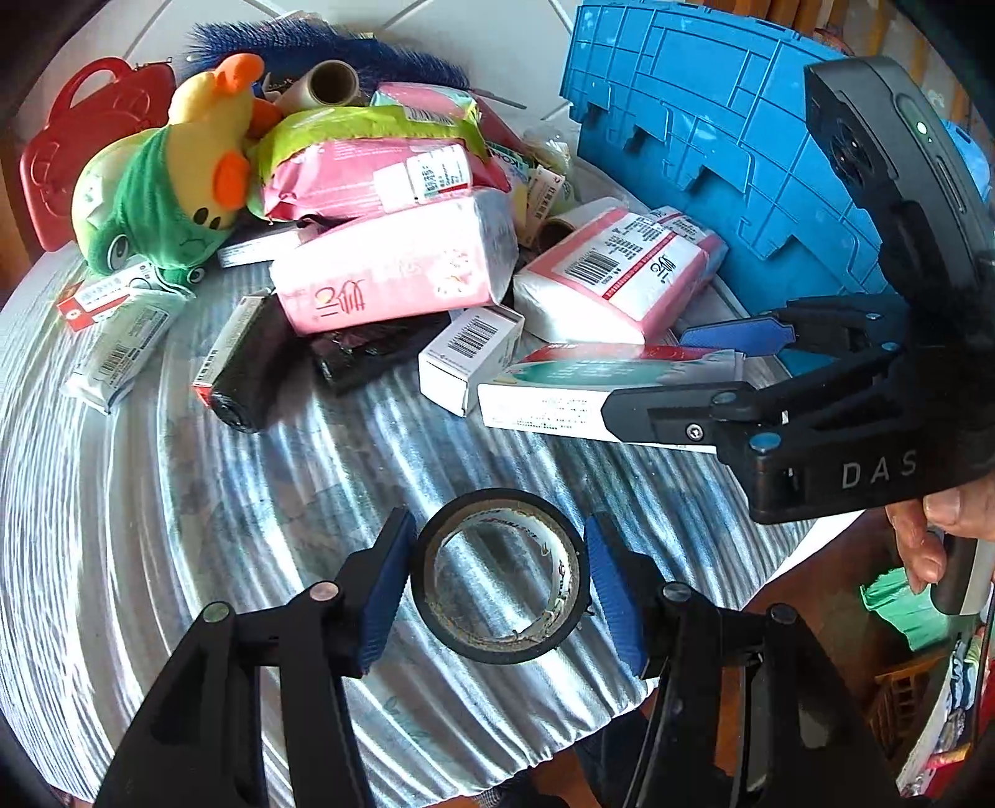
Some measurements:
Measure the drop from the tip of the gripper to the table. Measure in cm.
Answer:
roughly 4.4cm
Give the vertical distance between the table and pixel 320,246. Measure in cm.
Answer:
roughly 7.1cm
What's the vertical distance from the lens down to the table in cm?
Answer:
roughly 17.1cm
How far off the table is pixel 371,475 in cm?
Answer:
roughly 0.0cm
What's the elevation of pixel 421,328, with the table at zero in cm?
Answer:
roughly 2.4cm
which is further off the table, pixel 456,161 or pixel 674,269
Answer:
pixel 456,161
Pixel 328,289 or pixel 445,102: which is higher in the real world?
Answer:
pixel 445,102
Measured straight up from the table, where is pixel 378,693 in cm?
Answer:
roughly 0.0cm
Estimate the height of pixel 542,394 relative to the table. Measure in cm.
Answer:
roughly 5.6cm
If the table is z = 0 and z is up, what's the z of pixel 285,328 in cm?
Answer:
roughly 2.6cm
